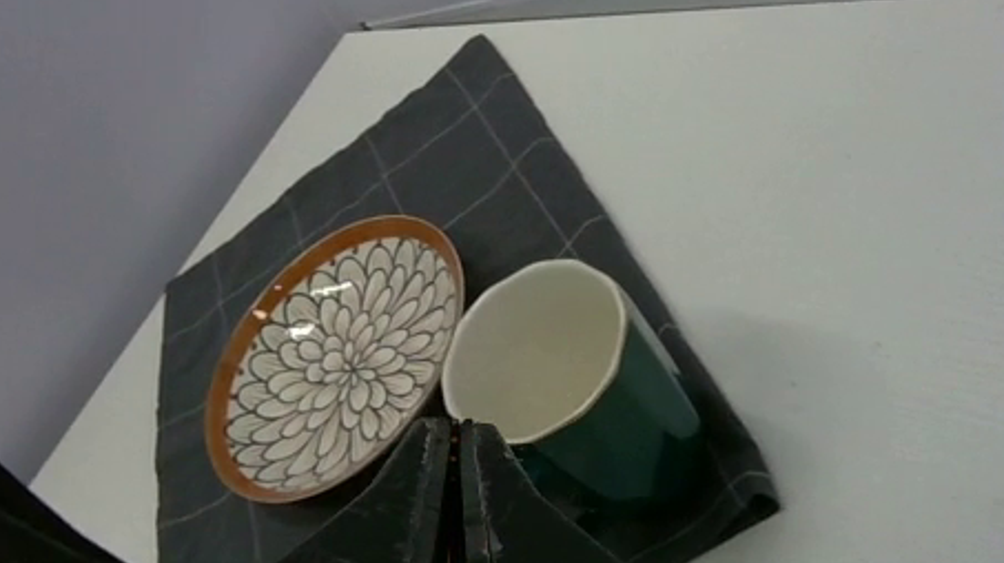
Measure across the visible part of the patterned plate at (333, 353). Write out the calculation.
Real size ~ 20.5 cm
Edge pixels: (227, 487), (442, 233)
Size in the image = sqrt((442 - 227)**2 + (487 - 233)**2) = 333 px
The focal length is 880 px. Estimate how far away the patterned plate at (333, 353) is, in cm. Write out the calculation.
Depth = focal length * real size / size in the image = 880 * 20.5 / 333 = 54.2 cm
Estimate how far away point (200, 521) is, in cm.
57.8
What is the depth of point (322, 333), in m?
0.606
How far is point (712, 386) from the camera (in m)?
0.410
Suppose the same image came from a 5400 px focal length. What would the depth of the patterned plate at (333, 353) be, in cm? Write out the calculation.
Depth = focal length * real size / size in the image = 5400 * 20.5 / 333 = 332.4 cm
